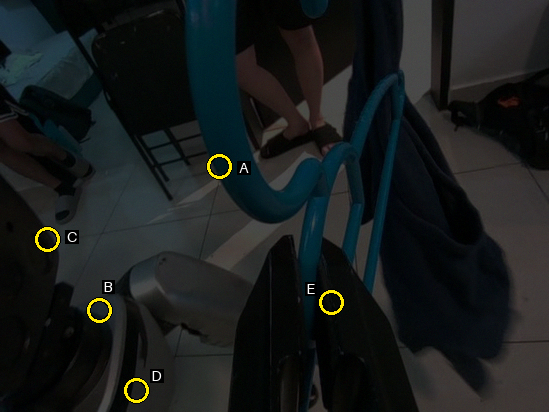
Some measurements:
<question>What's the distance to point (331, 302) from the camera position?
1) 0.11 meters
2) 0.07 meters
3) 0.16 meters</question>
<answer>2) 0.07 meters</answer>
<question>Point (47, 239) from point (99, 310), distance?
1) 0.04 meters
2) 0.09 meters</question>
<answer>2) 0.09 meters</answer>
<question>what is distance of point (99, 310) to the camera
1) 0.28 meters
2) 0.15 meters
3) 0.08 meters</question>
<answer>1) 0.28 meters</answer>
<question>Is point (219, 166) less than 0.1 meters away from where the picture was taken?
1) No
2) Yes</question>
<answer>2) Yes</answer>
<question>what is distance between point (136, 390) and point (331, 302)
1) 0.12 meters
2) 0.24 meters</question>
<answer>2) 0.24 meters</answer>
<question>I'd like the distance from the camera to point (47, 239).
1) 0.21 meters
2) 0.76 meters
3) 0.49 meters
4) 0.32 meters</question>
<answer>1) 0.21 meters</answer>
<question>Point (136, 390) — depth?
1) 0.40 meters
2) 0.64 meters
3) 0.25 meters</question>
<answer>3) 0.25 meters</answer>
